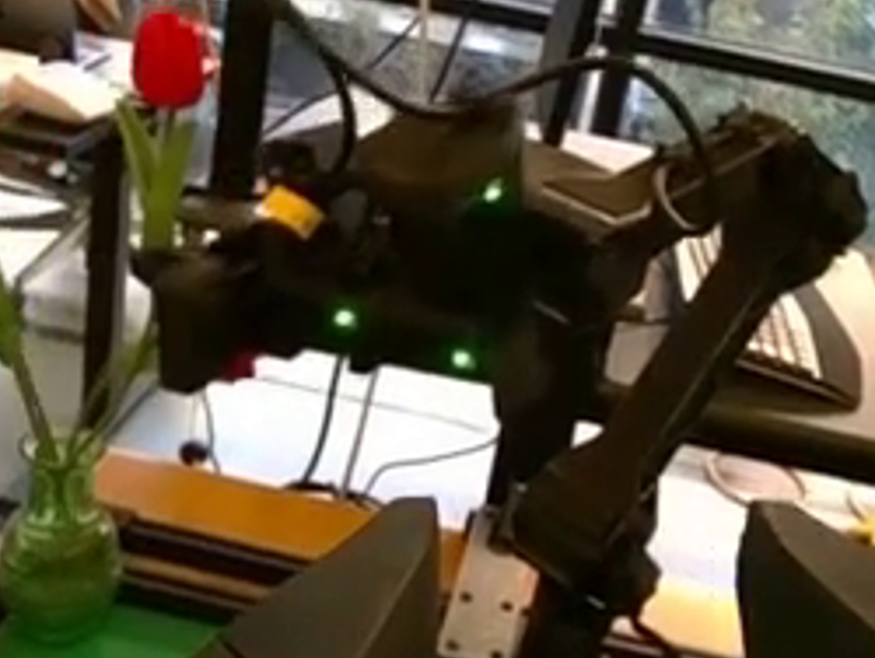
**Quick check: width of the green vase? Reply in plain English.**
Close to 70 mm.

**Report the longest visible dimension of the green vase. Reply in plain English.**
around 128 mm

